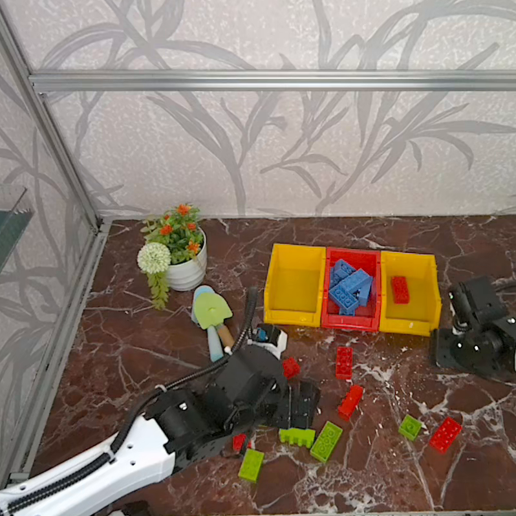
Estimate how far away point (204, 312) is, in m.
1.036
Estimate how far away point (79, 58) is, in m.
0.941
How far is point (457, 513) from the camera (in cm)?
80.7
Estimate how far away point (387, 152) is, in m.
1.126
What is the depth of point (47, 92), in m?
0.971
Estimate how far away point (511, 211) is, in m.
1.274
